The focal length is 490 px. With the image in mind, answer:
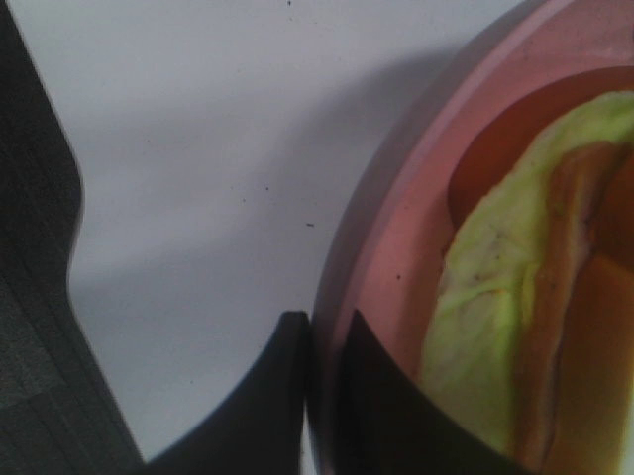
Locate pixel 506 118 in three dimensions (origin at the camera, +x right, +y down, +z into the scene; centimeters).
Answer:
(4.7, -2.5, 12.3)

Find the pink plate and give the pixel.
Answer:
(391, 238)

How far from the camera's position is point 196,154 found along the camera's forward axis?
213 mm

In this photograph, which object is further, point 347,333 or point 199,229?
point 199,229

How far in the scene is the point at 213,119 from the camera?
0.211 metres

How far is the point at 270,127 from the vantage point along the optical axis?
222 millimetres

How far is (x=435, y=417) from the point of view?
0.242 ft

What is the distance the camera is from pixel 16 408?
2.795 ft

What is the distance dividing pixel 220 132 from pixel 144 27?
0.049 m

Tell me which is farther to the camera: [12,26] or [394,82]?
[394,82]

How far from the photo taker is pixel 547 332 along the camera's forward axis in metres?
0.127

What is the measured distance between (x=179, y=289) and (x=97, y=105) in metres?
0.088

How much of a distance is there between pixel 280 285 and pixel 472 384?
13.5 cm

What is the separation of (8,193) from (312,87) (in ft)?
2.238

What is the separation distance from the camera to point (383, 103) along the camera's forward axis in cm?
24.1

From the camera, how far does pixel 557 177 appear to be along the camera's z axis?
12.3cm

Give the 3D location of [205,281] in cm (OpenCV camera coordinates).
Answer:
(-5.3, 3.0, 23.4)

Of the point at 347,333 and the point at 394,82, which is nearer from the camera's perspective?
the point at 347,333
